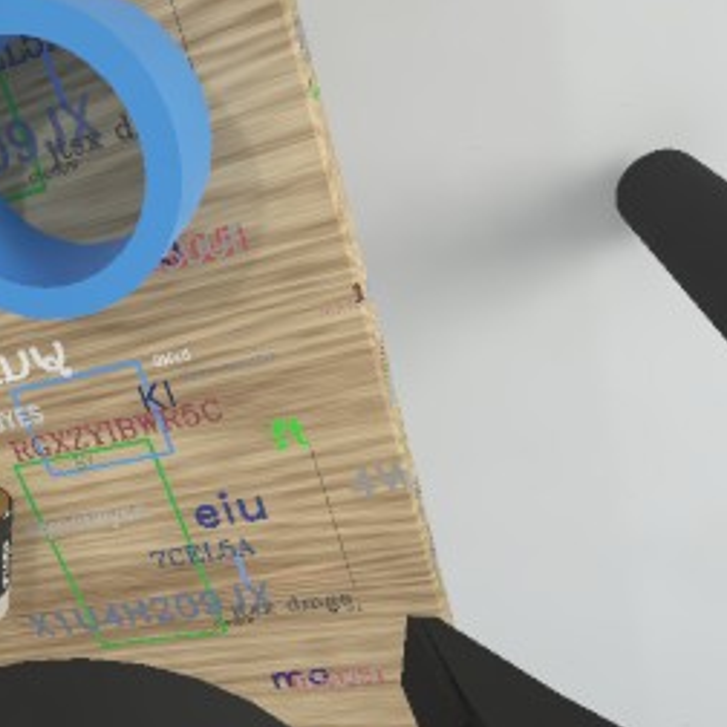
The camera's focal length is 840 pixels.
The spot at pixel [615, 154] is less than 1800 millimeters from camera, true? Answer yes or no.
Yes.
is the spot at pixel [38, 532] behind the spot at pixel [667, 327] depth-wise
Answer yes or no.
No.
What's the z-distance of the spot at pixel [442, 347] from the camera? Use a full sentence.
The image puts the spot at pixel [442, 347] at a depth of 1116 millimeters.
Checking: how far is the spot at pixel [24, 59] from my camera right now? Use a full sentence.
The spot at pixel [24, 59] is at a depth of 280 millimeters.
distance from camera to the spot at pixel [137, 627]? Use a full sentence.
From the viewpoint of this photo, the spot at pixel [137, 627] is 387 millimeters away.
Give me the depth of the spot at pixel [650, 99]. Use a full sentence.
The spot at pixel [650, 99] is at a depth of 992 millimeters.
